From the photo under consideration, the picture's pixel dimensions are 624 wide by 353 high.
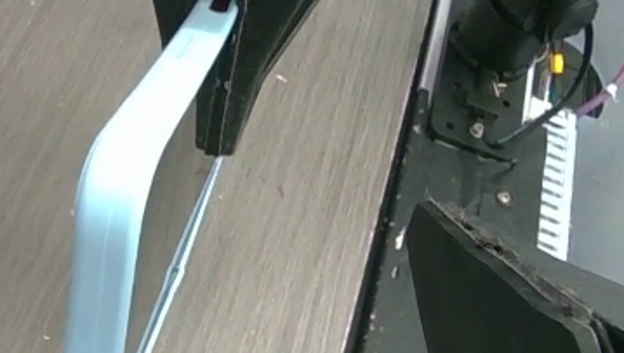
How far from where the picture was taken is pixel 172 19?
21.4cm

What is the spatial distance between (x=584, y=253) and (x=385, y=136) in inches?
6.41

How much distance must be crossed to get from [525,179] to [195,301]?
0.27 m

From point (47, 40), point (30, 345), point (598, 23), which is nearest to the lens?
point (30, 345)

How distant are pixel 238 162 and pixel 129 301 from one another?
0.39 metres

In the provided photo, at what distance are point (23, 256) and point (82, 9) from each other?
0.20m

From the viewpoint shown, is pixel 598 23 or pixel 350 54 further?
pixel 598 23

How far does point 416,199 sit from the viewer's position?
0.55 meters

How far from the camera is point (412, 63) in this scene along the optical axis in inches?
23.99

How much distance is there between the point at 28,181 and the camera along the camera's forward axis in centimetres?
47.2

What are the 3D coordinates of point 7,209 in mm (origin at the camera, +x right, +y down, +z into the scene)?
(-194, 21, 461)

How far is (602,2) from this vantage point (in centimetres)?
69.9

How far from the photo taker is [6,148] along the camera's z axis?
0.48 m

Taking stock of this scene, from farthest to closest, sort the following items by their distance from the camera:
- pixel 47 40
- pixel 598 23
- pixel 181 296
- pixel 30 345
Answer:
pixel 598 23 → pixel 47 40 → pixel 181 296 → pixel 30 345

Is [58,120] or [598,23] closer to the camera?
[58,120]

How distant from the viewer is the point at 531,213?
57.1 cm

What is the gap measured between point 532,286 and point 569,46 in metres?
0.58

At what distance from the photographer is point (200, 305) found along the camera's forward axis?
1.549 ft

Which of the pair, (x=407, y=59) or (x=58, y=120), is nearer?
(x=58, y=120)

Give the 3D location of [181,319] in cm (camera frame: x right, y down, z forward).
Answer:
(-8.1, 8.8, 46.5)

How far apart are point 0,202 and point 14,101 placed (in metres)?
0.08

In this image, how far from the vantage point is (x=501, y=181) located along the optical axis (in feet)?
1.89

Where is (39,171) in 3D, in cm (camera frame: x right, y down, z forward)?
(-18.0, -0.3, 47.8)
